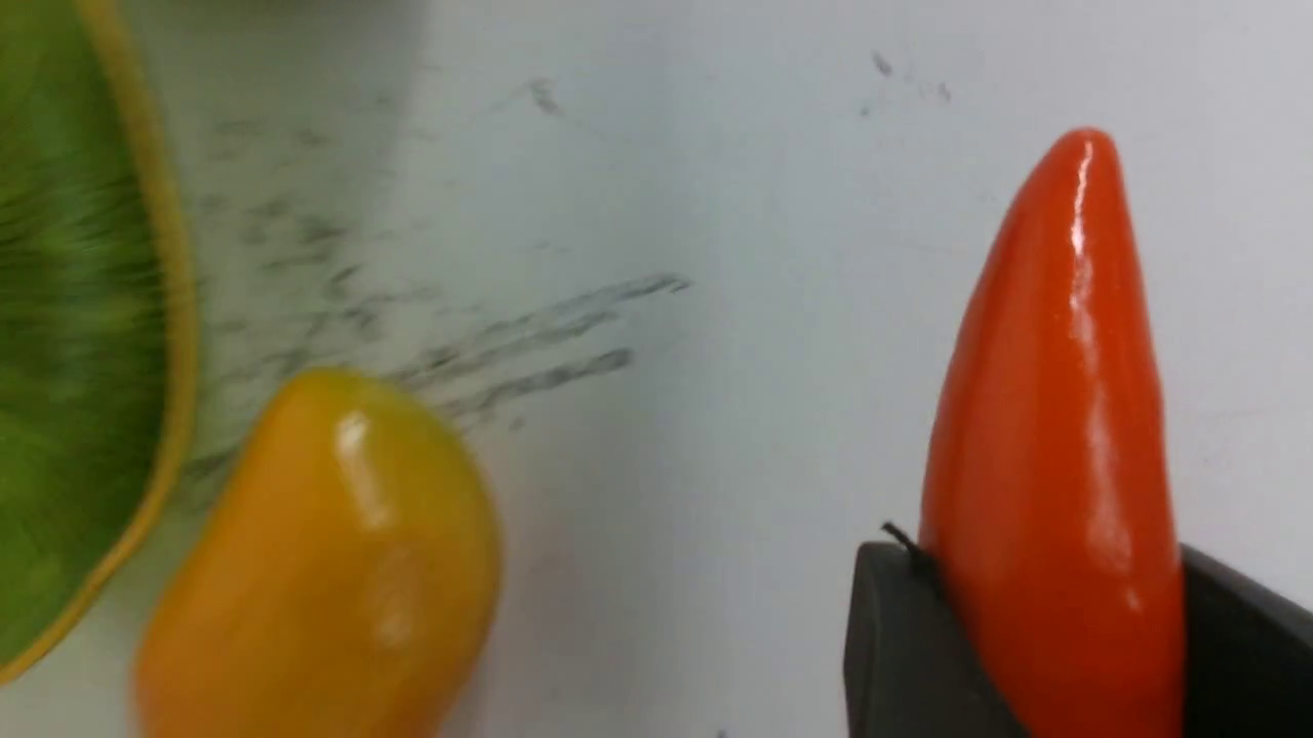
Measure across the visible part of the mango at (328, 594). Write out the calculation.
Actual span ≈ 5.9 cm
Edges: (206, 528), (469, 672)
Apparent span = √((469 - 206)² + (672 - 528)²) = 300 px
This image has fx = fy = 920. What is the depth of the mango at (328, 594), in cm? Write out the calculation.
Distance = focal length × actual span / apparent span = 920 × 5.9 / 300 = 18.1 cm
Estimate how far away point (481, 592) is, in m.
0.191
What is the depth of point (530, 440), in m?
0.215
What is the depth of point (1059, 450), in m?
0.092
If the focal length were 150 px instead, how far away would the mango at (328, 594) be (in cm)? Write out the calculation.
Distance = focal length × actual span / apparent span = 150 × 5.9 / 300 = 3.0 cm
